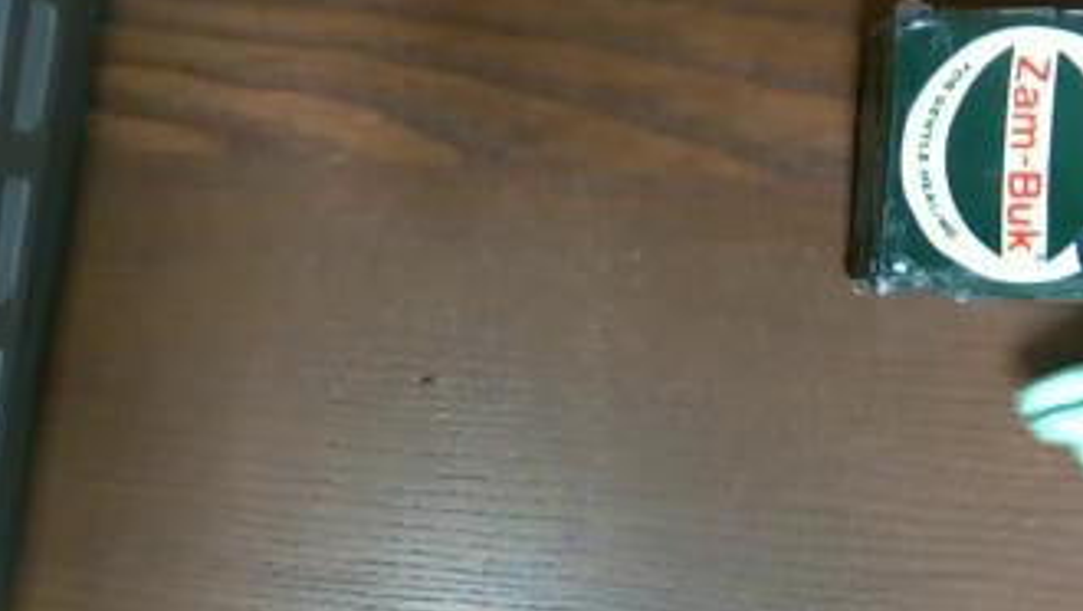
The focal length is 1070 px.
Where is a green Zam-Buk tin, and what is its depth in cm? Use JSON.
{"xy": [1015, 106], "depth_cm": 23.3}
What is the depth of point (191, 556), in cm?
27.9
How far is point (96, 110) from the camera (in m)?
0.27
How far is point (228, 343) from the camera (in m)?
0.27
